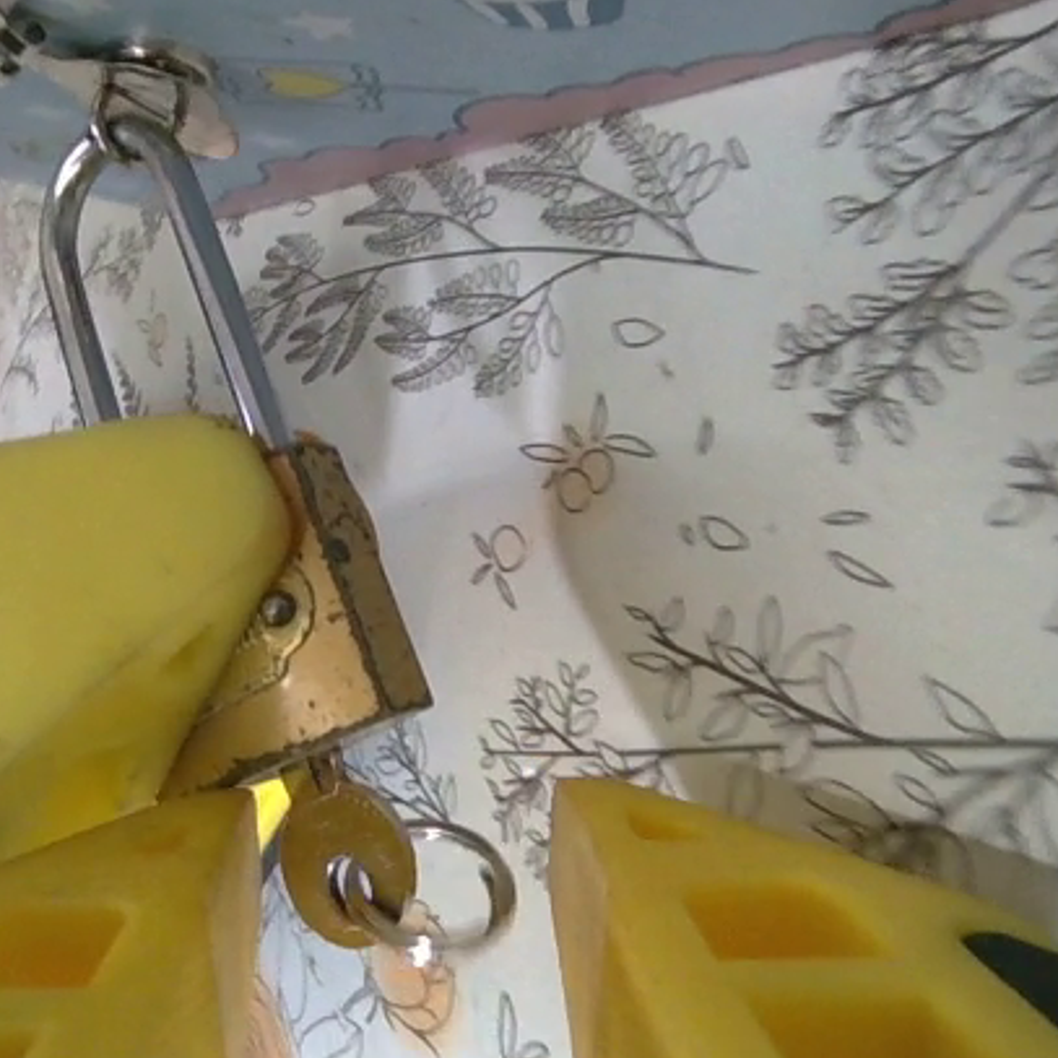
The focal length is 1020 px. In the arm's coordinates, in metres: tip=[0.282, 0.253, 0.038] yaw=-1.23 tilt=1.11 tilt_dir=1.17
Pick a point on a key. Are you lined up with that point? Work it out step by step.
Key: at (341, 825)
Spot straight below the gripper: (405, 833)
Offset right in the image ~ 0.002 m
Offset up in the image ~ 0.002 m
Image right, in the arm's axes = (cos(yaw), sin(yaw)) = (cos(-1.23), sin(-1.23)) = (0.334, -0.942)
Image up, in the arm's axes = (-sin(yaw), cos(yaw)) = (0.942, 0.334)
Move = offset right * image right + offset up * image up = 0.002 * (0.334, -0.942) + 0.002 * (0.942, 0.334) = (0.003, -0.001) m
Target = tip + move = (0.282, 0.253) + (0.003, -0.001) = (0.285, 0.252) m
Distance to move = sqrt(0.003**2 + (-0.001)**2) = 0.003 m
Lined up (within 0.02 m)? 0.003 < 0.02, so yes
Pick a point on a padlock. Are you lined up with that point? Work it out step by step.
Padlock: at (323, 669)
Spot straight below the gripper: (405, 833)
Offset right in the image ~ 0.004 m
Offset up in the image ~ 0.015 m
Image right, in the arm's axes = (cos(yaw), sin(yaw)) = (cos(-1.23), sin(-1.23)) = (0.334, -0.942)
Image up, in the arm's axes = (-sin(yaw), cos(yaw)) = (0.942, 0.334)
Move = offset right * image right + offset up * image up = 0.004 * (0.334, -0.942) + 0.015 * (0.942, 0.334) = (0.015, 0.001) m
Target = tip + move = (0.282, 0.253) + (0.015, 0.001) = (0.297, 0.254) m
Distance to move = sqrt(0.015**2 + 0.001**2) = 0.015 m
Lined up (within 0.02 m)? 0.015 < 0.02, so yes
